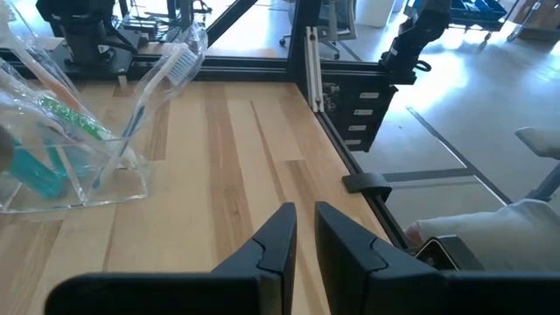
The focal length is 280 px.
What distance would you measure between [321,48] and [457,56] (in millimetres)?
2127

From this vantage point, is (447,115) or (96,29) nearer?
(96,29)

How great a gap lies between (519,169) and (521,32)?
388.2cm

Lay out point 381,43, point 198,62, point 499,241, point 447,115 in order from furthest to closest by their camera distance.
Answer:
point 381,43 > point 447,115 > point 499,241 > point 198,62

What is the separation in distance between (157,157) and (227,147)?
8.9cm

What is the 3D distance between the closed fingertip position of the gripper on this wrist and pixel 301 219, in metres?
0.202

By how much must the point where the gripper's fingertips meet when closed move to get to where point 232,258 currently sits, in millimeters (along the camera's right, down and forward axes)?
(-21, 3, -46)

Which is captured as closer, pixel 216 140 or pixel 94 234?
pixel 94 234

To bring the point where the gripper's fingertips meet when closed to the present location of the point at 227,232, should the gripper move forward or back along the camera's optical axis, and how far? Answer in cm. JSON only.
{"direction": "forward", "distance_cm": 17.2}

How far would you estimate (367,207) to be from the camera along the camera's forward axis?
0.331 m

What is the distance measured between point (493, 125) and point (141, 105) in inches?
112.75

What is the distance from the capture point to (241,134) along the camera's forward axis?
0.409 m

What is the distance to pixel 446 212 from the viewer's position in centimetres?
152.3

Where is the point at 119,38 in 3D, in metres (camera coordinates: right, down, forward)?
(-0.289, -0.216, 0.499)

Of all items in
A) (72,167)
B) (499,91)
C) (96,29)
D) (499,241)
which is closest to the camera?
(72,167)

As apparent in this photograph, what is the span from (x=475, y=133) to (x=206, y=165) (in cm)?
249.0

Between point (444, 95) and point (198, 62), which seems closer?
point (198, 62)

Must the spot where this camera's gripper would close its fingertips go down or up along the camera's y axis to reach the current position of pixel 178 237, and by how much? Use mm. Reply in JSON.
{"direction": "down", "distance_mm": 55}

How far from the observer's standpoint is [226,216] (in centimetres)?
29.5

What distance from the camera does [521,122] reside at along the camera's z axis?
8.138 ft

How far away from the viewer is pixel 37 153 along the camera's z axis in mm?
246

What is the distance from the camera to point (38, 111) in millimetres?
215

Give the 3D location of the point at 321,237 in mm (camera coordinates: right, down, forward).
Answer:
(13, 25, 93)

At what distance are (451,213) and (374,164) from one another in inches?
19.22

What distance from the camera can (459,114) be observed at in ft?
8.016

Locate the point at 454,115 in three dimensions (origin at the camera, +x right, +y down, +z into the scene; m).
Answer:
(1.475, -0.378, 2.401)

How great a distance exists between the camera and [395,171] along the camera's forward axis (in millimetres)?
1735
